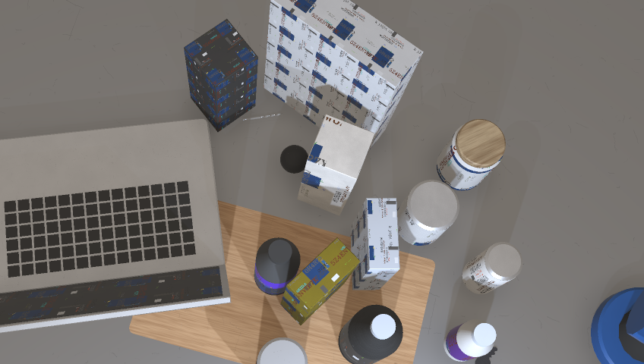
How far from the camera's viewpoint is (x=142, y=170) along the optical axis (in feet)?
4.330

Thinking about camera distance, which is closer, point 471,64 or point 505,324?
point 505,324

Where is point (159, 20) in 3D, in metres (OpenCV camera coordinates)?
(-0.255, -0.252, 1.399)

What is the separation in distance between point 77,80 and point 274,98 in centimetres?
30.1

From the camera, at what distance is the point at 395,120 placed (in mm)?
1390

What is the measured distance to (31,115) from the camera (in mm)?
1340

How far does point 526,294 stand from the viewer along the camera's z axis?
133.5 centimetres

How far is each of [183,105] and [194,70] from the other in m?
0.148

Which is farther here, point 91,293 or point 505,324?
point 505,324

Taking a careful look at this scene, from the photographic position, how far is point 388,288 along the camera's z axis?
131.8cm

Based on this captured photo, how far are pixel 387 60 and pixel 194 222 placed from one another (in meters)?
0.400

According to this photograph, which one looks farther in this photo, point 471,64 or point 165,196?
point 471,64

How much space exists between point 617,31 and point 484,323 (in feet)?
1.925

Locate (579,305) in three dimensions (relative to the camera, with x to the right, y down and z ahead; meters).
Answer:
(0.384, 0.184, 1.338)

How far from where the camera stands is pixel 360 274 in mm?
1228

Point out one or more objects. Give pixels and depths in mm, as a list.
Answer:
- box [334,164]: 1150 mm

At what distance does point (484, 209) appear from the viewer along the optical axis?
1.365 m

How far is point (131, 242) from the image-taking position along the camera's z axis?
128.9cm
